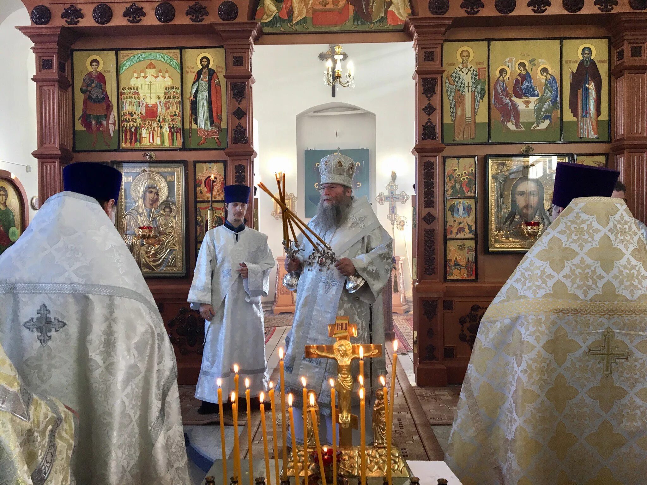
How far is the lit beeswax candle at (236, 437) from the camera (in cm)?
173.4
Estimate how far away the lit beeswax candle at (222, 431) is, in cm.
170.4
